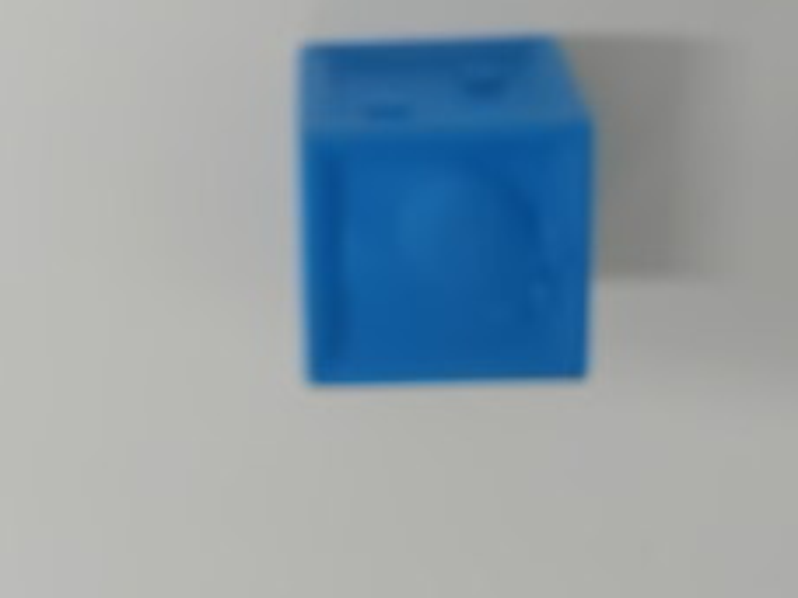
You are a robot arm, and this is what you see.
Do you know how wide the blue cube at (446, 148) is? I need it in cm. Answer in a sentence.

The real-world width of the blue cube at (446, 148) is close to 5.3 cm.

